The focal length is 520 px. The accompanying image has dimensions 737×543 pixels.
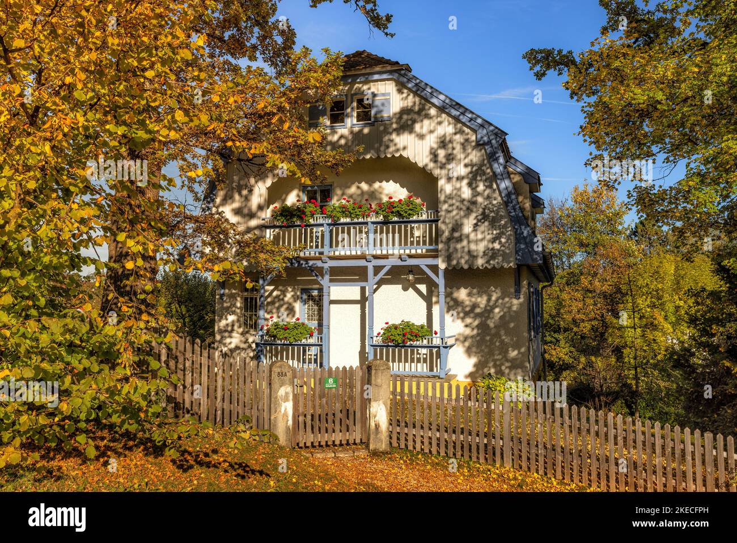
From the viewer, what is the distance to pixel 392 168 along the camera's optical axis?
717 inches

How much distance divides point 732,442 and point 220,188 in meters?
14.7

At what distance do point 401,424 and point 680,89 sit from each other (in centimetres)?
954

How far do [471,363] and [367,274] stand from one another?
4.45m

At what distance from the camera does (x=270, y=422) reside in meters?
10.1

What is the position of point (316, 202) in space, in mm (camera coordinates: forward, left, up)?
(18375, 1831, 2421)

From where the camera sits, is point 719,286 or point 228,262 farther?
point 719,286

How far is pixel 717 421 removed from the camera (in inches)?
531

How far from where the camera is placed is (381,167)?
60.1 ft

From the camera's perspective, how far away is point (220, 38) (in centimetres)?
1388

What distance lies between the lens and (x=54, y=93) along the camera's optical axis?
514cm

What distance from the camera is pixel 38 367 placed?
4074 millimetres

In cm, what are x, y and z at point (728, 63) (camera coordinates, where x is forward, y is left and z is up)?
(1080, -746, 430)

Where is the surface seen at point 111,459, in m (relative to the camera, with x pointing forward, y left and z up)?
(7.45, 3.68, -2.68)

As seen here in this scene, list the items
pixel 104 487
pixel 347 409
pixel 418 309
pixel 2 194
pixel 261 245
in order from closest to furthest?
pixel 2 194 → pixel 104 487 → pixel 347 409 → pixel 261 245 → pixel 418 309

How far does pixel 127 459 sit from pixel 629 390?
75.0 ft

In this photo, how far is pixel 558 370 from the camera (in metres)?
28.2

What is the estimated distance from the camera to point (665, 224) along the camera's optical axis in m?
14.3

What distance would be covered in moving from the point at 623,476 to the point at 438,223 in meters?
9.34

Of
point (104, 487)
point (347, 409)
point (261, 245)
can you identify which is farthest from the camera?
point (261, 245)

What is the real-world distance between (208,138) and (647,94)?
10.1 meters

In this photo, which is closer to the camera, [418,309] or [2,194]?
[2,194]

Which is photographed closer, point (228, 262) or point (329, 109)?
point (228, 262)
